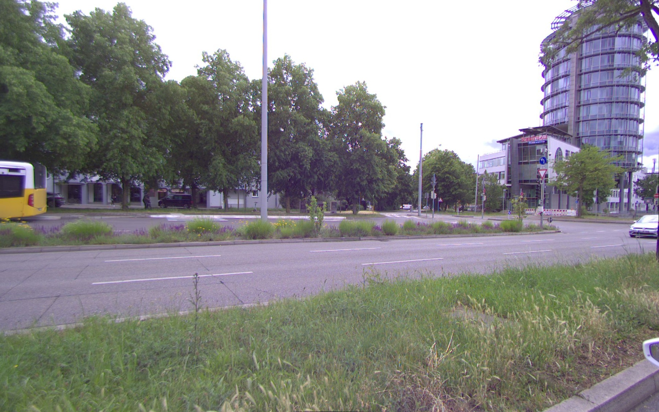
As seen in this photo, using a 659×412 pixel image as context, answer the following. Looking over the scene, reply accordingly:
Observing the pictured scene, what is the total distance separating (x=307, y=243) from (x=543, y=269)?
8.67m

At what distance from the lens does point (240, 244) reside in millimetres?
12637

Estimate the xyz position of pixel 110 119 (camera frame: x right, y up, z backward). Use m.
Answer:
(-16.26, 6.26, -24.77)

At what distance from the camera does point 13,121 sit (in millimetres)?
18935

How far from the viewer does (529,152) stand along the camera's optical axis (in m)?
73.3

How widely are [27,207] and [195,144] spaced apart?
15.3 metres

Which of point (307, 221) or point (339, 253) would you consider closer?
point (339, 253)

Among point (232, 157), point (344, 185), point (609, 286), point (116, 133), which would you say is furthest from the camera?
point (344, 185)

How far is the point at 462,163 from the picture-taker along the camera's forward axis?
6849cm

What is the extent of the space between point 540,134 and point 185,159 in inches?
2590

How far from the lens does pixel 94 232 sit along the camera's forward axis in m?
12.0

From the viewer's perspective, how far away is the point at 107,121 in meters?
25.1

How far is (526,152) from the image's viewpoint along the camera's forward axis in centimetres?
6817

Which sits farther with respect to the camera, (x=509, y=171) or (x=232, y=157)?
(x=509, y=171)

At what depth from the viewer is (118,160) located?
2515 cm

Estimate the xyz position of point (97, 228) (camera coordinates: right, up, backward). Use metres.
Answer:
(-8.44, -0.70, -12.17)

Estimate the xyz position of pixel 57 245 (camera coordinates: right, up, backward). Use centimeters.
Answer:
(-884, -114, -1090)

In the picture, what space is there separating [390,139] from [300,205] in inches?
531

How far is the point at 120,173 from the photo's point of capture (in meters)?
27.9

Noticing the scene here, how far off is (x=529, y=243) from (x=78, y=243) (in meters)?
17.3

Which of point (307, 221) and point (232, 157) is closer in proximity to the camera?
point (307, 221)

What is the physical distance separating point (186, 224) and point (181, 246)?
260 centimetres

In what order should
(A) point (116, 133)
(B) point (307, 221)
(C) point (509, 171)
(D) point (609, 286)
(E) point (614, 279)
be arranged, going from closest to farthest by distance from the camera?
(D) point (609, 286)
(E) point (614, 279)
(B) point (307, 221)
(A) point (116, 133)
(C) point (509, 171)
